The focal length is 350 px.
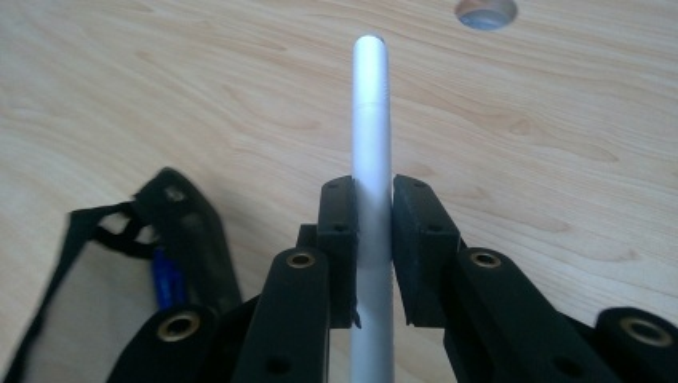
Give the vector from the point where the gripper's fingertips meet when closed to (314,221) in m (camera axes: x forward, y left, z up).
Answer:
(0.113, 0.024, -0.013)

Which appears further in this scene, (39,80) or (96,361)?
(39,80)

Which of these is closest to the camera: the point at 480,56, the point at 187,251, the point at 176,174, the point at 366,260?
the point at 366,260

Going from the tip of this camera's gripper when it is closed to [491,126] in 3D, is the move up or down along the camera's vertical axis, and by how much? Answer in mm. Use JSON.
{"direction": "up", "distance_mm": 51}

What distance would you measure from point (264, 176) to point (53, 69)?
279 millimetres

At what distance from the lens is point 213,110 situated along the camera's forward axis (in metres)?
0.286

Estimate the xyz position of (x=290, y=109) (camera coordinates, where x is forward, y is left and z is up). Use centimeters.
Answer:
(27.4, 3.8, 6.4)

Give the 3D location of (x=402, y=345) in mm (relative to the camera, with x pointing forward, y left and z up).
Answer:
(184, -34, -82)

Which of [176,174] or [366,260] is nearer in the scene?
[366,260]

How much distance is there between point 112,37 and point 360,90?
1.190ft

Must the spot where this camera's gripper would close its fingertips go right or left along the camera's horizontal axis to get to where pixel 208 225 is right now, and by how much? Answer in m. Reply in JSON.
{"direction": "left", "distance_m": 0.077}

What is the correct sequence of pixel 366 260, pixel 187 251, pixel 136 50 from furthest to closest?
pixel 136 50
pixel 187 251
pixel 366 260

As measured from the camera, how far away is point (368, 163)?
10.8 cm

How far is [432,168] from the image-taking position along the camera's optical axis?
0.230 m

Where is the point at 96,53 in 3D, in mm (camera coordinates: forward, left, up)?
(349, 245, 140)

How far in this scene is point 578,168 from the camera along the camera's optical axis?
0.215 meters

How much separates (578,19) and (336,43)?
0.193m

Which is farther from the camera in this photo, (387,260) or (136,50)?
(136,50)

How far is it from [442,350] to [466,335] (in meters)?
0.129

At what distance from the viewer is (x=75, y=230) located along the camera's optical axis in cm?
17.5

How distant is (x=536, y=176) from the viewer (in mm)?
217

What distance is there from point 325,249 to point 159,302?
0.594 feet

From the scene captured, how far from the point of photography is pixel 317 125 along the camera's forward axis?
262 mm

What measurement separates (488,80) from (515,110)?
0.033 m

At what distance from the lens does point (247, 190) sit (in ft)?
0.802

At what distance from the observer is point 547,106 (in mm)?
239

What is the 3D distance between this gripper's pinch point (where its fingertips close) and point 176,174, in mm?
124
